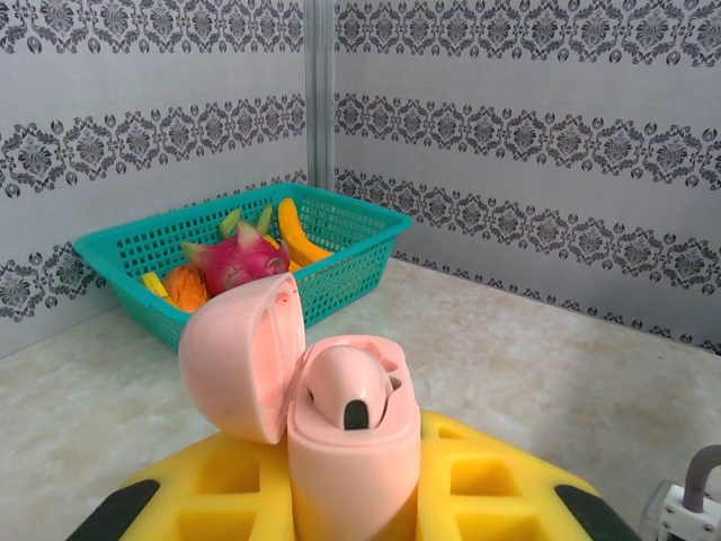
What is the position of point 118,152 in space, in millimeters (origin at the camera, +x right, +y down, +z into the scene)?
(-284, -147, 533)

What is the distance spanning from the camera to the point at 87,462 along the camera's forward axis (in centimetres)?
36.8

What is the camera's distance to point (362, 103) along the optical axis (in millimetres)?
751

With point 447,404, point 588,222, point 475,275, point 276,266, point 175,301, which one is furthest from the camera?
point 475,275

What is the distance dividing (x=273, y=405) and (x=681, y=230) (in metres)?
0.658

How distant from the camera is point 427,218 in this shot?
762 mm

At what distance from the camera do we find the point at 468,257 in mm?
747

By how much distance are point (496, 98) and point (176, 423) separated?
57.8 centimetres

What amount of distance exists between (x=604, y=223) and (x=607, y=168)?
0.076m

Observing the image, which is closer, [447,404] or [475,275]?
[447,404]

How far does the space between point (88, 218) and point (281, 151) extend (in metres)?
0.337

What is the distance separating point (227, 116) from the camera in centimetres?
64.8

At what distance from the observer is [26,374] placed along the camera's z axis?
1.517 ft

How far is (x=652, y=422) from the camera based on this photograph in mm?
420

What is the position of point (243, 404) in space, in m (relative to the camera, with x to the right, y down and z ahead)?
(-0.015, 0.018, 0.060)

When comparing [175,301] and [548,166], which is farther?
[548,166]

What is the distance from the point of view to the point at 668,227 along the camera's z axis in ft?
1.856

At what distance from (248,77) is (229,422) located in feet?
2.261

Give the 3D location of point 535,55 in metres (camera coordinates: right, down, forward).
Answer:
(0.241, -0.288, 0.580)

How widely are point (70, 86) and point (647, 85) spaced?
0.658 m

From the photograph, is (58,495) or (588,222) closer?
(58,495)

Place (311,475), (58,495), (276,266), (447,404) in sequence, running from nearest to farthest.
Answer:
(311,475)
(58,495)
(447,404)
(276,266)

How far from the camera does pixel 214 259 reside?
0.521 meters
